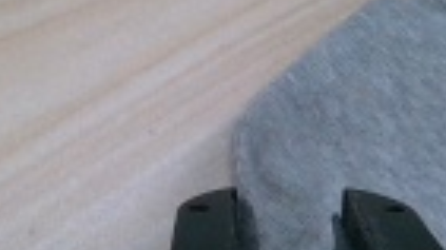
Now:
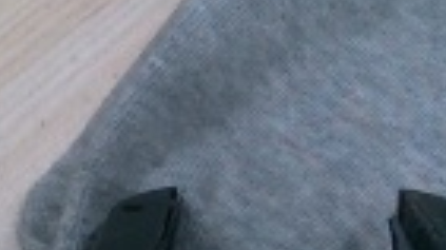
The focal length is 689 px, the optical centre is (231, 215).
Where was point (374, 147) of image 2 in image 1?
moved
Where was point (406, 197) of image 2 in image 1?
on the gripper
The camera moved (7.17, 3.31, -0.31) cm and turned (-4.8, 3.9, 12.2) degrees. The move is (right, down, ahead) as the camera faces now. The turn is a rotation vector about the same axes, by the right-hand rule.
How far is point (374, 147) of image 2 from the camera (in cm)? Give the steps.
Match in image 1: it moved, so can't triangulate
Depth ≈ 11.4 cm
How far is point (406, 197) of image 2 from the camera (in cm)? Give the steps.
Match in image 1: it moves with the camera, so can't triangulate
Depth ≈ 9.6 cm
